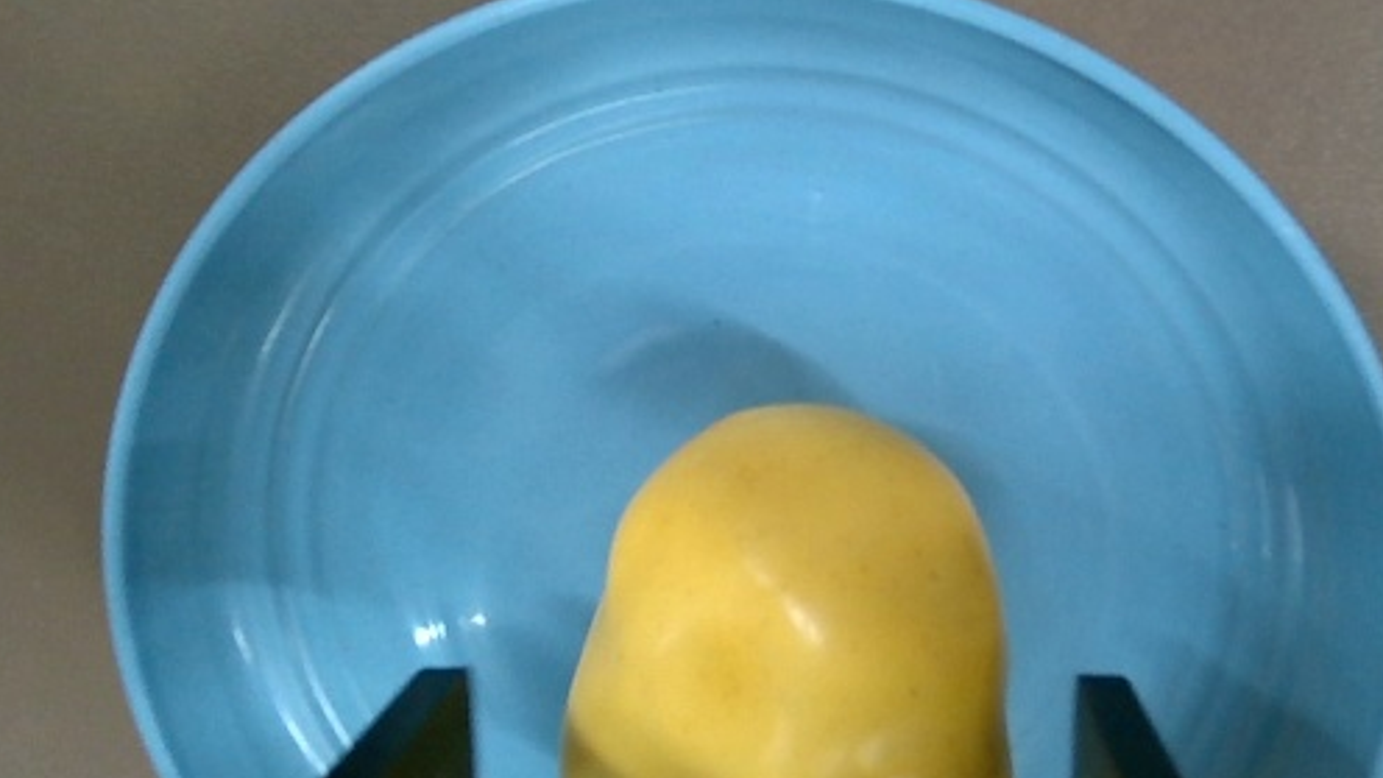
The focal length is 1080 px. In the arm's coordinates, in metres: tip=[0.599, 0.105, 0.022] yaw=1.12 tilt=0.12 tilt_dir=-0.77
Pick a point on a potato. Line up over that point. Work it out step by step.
Potato: at (793, 726)
Going straight down, the gripper lands at: (783, 703)
Offset right in the image: about 0.004 m
Offset up in the image: about 0.016 m, ignoring height (the point only appears below the landing spot because of the viewpoint)
Image right, in the arm's axes = (cos(yaw), sin(yaw)) = (cos(1.12), sin(1.12)) = (0.436, 0.900)
Image up, in the arm's axes = (-sin(yaw), cos(yaw)) = (-0.900, 0.436)
Move = offset right * image right + offset up * image up = 0.004 * (0.436, 0.900) + 0.016 * (-0.900, 0.436) = (-0.013, 0.011) m
New position = tip + move = (0.599, 0.105) + (-0.013, 0.011) = (0.586, 0.116) m
Distance to move = sqrt((-0.013)^2 + 0.011^2) = 0.017 m
Lined up before moving (within 0.02 m)? 0.017 < 0.02, so yes
